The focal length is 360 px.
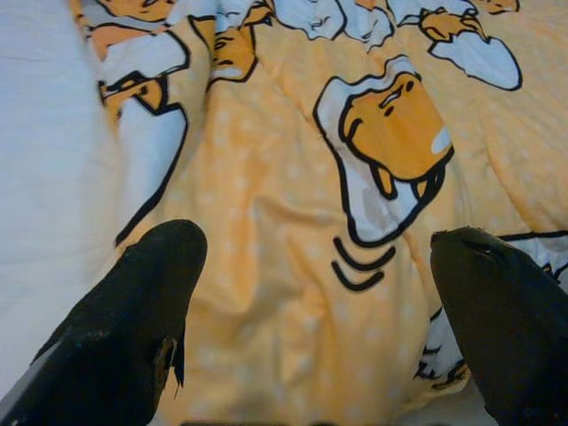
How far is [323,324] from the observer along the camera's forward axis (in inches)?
9.55

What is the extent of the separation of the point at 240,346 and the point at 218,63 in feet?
0.907

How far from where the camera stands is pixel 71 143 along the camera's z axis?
0.303m

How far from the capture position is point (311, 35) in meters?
0.425

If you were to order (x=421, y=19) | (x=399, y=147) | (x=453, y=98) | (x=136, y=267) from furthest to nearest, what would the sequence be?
(x=421, y=19), (x=453, y=98), (x=399, y=147), (x=136, y=267)

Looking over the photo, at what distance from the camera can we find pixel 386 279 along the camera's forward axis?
245 mm

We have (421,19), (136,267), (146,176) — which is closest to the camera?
(136,267)

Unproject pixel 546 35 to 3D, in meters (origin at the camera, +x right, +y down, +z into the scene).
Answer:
(0.370, -0.257, 0.520)

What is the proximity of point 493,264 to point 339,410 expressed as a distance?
20.6 centimetres

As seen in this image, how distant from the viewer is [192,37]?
328 mm

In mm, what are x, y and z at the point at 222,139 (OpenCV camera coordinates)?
(-54, -59, 287)

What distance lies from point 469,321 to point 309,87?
0.303m

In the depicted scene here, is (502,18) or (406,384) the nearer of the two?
(406,384)

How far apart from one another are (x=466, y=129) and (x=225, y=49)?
262mm

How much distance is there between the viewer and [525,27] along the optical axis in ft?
1.745

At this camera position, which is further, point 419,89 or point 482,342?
point 419,89

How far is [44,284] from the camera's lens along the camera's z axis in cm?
22.9

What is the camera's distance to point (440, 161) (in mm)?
291

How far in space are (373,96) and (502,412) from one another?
325 mm

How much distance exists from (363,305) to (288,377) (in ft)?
0.222

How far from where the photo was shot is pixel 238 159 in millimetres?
277

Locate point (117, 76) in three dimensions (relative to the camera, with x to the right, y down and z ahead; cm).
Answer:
(-15.4, -12.3, 32.0)
